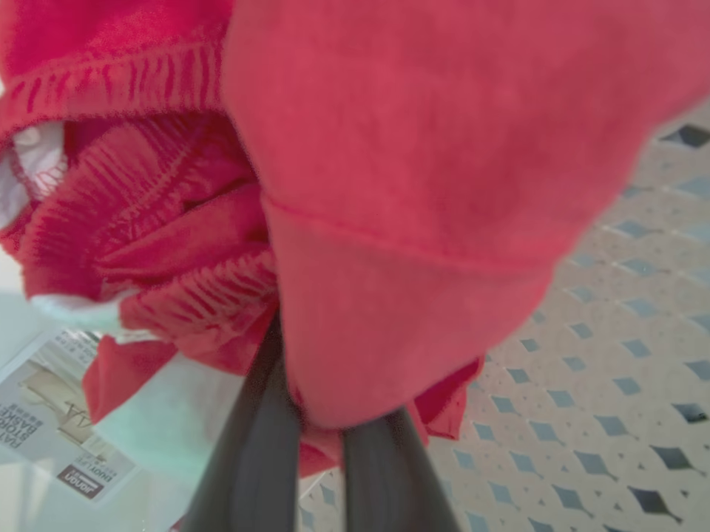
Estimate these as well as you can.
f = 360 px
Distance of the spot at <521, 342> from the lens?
14.2 cm
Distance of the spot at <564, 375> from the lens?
13.1 cm
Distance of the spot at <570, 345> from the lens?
12.7 cm
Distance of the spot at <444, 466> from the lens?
15.6 cm
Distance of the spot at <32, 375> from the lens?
11.7 cm
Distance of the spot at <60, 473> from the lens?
12.8 cm
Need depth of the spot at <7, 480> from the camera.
12.0 cm
